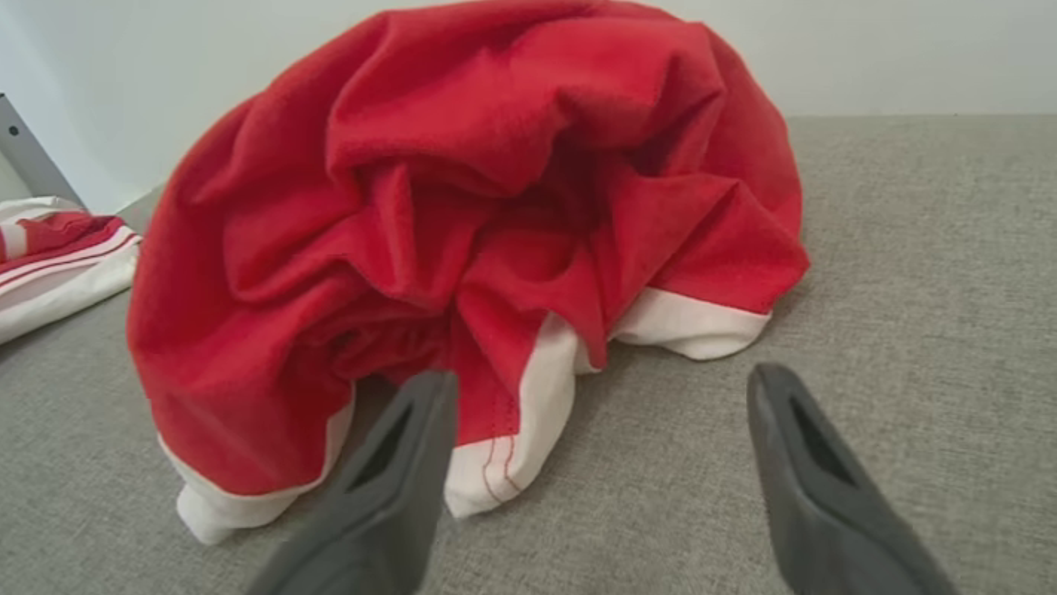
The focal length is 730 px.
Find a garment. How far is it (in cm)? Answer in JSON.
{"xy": [477, 182], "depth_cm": 17.4}
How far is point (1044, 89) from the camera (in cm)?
44.0
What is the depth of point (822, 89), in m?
0.500
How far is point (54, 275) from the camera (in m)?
0.339
